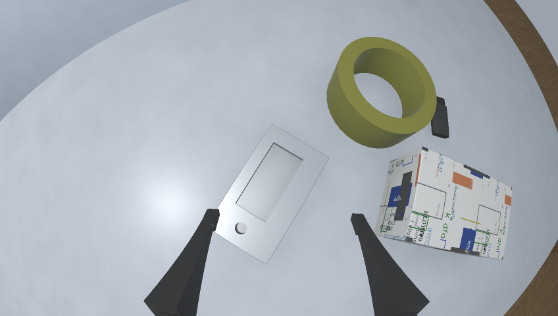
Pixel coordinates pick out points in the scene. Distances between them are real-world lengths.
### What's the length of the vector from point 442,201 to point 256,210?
0.156 m

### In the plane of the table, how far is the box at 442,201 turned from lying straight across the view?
17°

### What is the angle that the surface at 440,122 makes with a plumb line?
90°

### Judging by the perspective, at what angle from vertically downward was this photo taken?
13°

